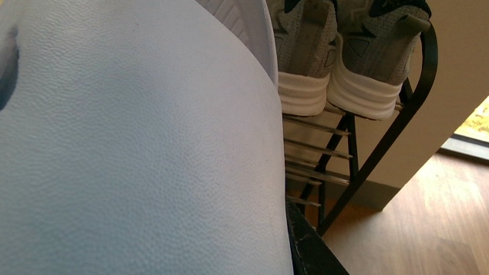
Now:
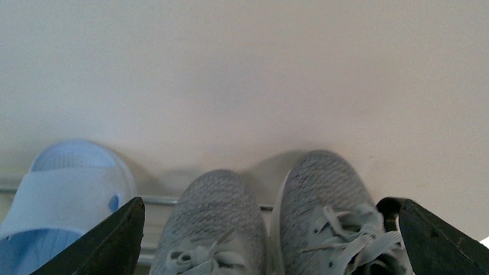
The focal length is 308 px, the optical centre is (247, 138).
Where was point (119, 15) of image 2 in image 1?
out of view
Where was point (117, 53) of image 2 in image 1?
out of view
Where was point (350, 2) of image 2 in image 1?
out of view
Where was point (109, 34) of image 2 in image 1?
out of view
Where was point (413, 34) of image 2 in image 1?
out of view
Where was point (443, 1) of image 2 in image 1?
out of view
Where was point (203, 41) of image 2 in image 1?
out of view
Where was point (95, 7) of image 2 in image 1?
out of view
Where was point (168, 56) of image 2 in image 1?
out of view
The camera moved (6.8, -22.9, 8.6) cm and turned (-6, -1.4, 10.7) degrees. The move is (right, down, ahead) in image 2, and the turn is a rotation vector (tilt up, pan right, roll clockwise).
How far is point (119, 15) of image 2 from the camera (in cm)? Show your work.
Match in image 1: out of view, so can't triangulate
Depth ≈ 20.6 cm
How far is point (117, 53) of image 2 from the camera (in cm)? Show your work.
Match in image 1: out of view, so can't triangulate
Depth ≈ 23.0 cm
